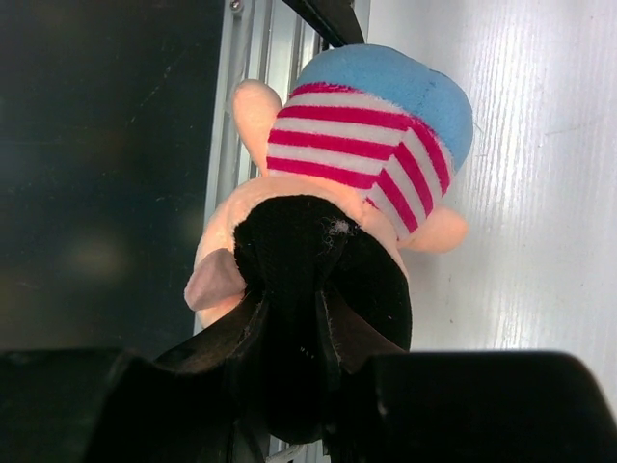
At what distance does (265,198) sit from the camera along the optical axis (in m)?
0.146

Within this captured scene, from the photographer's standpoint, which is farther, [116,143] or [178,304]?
[116,143]

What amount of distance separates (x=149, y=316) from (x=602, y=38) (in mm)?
407

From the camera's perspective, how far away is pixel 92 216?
37.0 cm

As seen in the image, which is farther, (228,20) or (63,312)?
(63,312)

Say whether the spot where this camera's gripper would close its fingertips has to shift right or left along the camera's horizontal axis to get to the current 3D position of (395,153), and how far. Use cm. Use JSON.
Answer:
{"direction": "right", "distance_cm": 3.8}

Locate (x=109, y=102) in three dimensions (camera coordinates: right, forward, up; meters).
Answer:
(-0.198, 0.372, 0.130)

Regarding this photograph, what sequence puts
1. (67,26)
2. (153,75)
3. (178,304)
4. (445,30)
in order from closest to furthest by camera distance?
(445,30), (178,304), (153,75), (67,26)

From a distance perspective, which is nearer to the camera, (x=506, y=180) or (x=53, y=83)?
(x=506, y=180)

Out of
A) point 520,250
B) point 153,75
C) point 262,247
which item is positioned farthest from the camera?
point 153,75

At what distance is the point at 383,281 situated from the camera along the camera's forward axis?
150mm

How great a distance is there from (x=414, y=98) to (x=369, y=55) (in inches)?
1.00

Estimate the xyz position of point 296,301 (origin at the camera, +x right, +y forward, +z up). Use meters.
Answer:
(-0.004, 0.118, -0.021)

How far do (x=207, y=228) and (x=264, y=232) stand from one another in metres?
0.036

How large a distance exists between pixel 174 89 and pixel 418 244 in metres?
0.277

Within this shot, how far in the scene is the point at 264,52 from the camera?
0.326 meters

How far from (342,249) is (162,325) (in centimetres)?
26.1

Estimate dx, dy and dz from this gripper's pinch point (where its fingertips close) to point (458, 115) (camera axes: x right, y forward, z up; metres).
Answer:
(0.066, 0.007, 0.068)

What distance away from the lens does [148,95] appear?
1.175 ft

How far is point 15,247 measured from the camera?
39.9 cm

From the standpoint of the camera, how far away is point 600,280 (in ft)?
0.799

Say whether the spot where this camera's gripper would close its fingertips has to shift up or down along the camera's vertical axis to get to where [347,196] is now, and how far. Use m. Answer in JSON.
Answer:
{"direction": "up", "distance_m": 0.034}

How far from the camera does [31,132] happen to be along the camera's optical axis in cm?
40.2

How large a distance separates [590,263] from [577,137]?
0.084 m

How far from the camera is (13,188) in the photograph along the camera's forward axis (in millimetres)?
405

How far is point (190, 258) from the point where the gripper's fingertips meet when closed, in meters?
0.211

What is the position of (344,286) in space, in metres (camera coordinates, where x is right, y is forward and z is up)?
(0.012, 0.140, -0.019)
